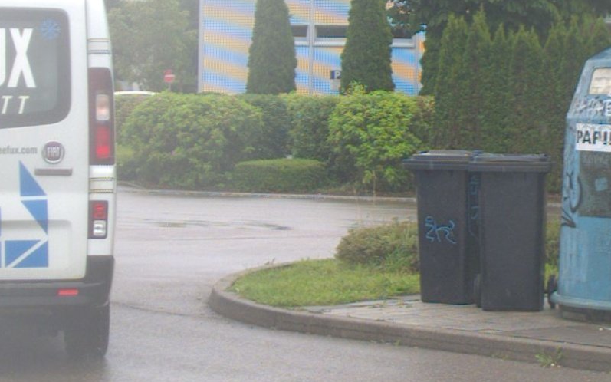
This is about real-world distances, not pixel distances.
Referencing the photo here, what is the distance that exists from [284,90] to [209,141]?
11.0 m

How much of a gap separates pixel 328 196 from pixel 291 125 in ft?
11.7

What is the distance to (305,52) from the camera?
187 ft

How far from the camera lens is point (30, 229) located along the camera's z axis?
42.3 feet

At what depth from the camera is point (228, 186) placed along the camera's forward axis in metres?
45.9

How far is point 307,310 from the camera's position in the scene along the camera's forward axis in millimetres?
15924

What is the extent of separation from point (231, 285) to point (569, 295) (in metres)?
4.07

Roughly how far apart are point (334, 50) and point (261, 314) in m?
44.2

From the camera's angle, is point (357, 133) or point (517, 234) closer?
point (517, 234)

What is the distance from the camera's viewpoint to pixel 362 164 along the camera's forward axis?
153ft

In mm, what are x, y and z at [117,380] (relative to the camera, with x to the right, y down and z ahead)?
(-922, 928, 12919)

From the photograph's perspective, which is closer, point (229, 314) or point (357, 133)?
point (229, 314)

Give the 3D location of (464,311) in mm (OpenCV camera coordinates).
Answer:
(946, 708, 15663)

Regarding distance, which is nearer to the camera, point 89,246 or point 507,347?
point 89,246

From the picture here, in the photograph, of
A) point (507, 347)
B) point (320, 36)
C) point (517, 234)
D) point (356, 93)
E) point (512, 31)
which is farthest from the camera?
point (320, 36)

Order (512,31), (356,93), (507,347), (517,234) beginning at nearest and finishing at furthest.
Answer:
1. (507,347)
2. (517,234)
3. (512,31)
4. (356,93)

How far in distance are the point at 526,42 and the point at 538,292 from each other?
94.6 feet

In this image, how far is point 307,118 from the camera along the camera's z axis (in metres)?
49.0

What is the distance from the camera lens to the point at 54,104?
42.4ft

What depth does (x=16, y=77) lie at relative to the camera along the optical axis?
12882 mm

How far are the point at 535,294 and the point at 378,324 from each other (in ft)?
3.26

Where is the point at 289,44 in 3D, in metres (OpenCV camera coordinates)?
(-0.35, -3.17, 57.25)

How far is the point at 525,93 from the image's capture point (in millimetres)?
43813
